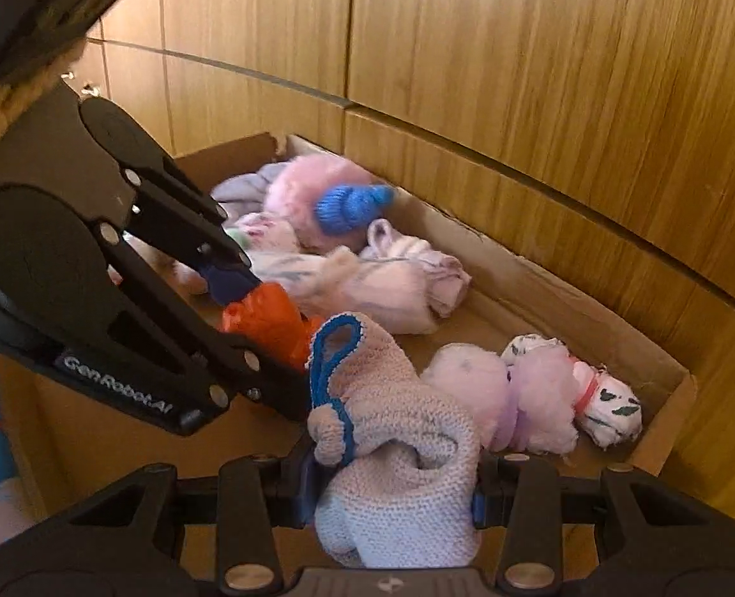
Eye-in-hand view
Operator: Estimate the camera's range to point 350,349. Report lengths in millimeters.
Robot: 141 millimeters.
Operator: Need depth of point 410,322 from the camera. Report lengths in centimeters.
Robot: The depth is 21.8 centimeters.
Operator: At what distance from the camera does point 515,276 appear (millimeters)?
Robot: I'd say 216 millimeters.
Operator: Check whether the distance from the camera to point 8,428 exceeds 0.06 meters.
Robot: Yes
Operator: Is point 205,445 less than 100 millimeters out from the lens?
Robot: No
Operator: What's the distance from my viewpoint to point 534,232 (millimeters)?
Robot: 208 millimeters or so.
